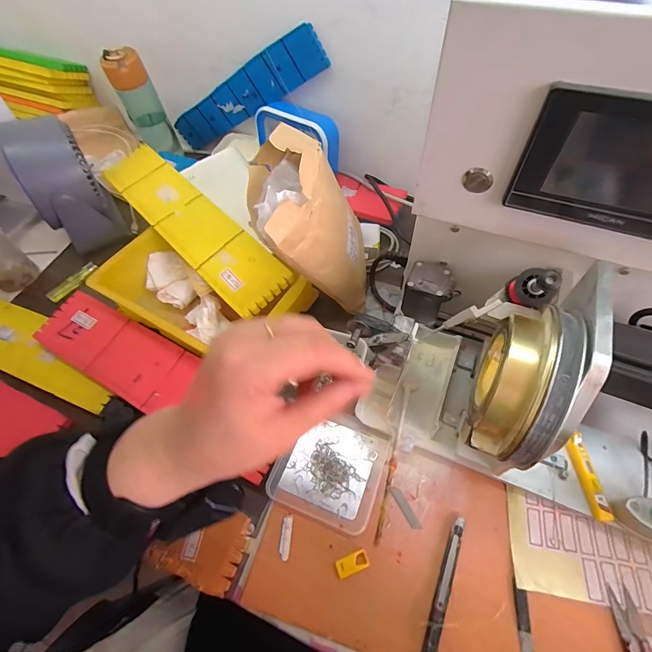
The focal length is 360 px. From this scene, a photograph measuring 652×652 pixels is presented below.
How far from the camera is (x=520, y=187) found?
0.839 feet

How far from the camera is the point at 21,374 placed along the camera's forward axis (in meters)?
0.46

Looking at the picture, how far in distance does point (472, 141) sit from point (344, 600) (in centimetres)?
39.5

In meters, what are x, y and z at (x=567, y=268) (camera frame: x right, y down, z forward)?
(0.223, -0.054, 0.332)

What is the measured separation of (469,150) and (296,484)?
344 millimetres

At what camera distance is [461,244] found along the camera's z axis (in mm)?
373

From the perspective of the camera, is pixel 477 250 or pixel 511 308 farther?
pixel 477 250

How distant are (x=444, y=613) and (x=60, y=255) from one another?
2.322ft

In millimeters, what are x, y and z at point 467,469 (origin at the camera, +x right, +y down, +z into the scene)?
(149, 150, 386)

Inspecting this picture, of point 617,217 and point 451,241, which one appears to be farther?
point 451,241

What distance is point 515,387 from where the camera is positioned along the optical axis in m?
0.24

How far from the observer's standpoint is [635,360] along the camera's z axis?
12.88 inches

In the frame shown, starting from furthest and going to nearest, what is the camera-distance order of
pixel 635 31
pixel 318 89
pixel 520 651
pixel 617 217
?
pixel 318 89
pixel 520 651
pixel 617 217
pixel 635 31

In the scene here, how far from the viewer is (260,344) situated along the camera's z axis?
0.19 m

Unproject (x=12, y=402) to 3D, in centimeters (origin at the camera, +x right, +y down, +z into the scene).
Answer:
(-39.1, 9.4, 46.1)

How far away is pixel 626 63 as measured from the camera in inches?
7.29

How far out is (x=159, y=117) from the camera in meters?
0.64

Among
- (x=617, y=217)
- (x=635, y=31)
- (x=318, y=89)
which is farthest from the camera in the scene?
(x=318, y=89)

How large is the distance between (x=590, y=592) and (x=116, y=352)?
1.788ft

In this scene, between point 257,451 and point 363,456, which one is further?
point 363,456

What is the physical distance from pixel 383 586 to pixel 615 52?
422mm

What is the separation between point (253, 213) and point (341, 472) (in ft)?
0.91

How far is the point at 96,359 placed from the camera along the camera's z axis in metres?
0.45
